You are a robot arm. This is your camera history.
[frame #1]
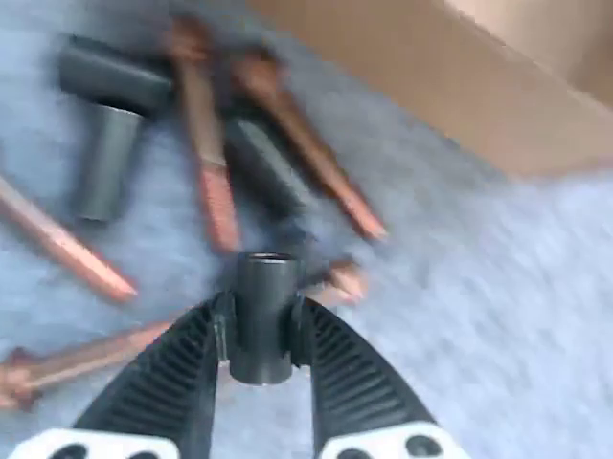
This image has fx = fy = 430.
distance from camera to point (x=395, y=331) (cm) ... 15.3
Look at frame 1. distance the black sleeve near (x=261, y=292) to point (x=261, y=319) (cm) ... 0.8
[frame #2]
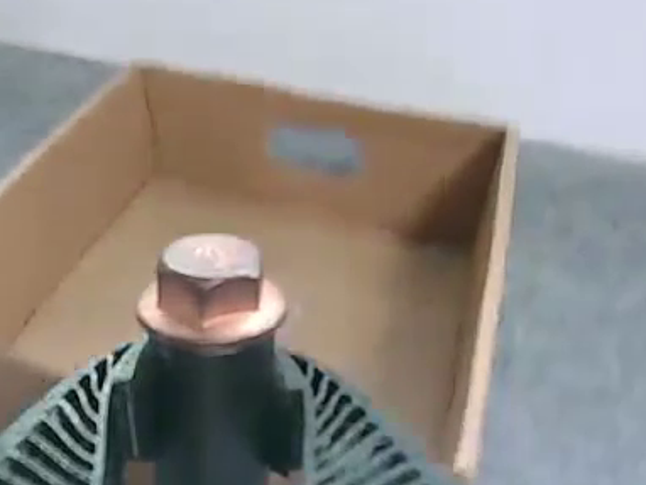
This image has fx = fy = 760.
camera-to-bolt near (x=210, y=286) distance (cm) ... 10.2
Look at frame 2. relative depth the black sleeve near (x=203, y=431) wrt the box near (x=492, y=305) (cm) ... -13.8
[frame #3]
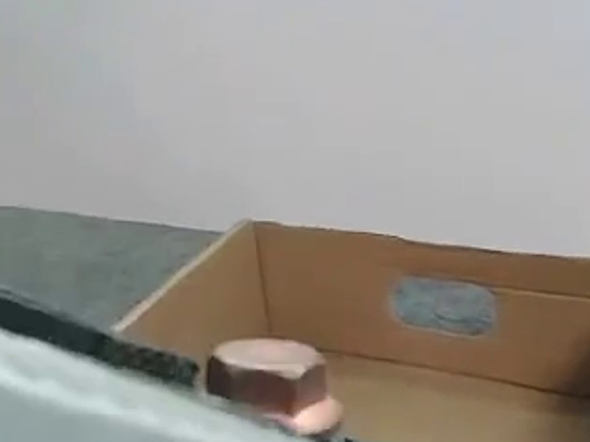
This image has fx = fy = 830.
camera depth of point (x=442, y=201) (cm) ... 48.0
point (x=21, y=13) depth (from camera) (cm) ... 54.6
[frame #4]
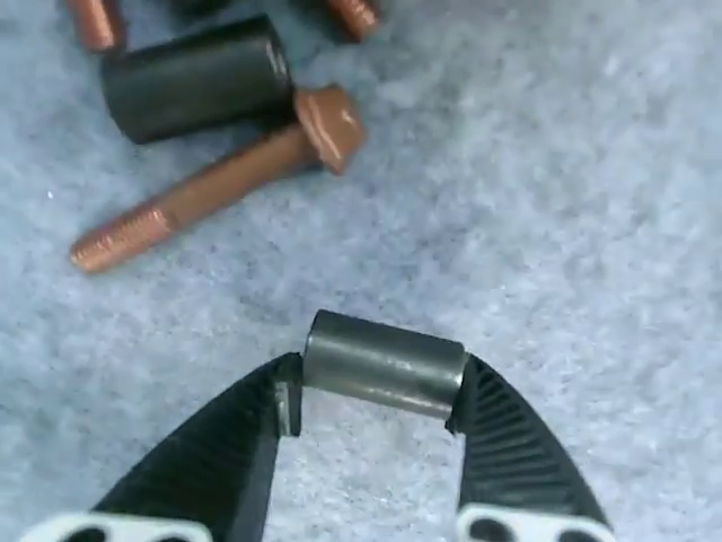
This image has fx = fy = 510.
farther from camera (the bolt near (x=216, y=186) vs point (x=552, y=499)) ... bolt near (x=216, y=186)
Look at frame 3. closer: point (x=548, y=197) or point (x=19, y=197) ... point (x=548, y=197)
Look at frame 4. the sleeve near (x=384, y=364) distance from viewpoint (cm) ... 11.0
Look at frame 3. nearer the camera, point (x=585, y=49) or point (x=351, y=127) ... point (x=585, y=49)
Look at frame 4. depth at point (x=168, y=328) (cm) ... 13.6
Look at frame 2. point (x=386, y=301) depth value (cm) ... 35.6
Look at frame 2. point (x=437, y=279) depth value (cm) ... 37.0
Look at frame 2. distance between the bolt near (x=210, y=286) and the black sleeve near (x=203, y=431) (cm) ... 2.3
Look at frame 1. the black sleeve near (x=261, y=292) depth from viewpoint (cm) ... 11.7
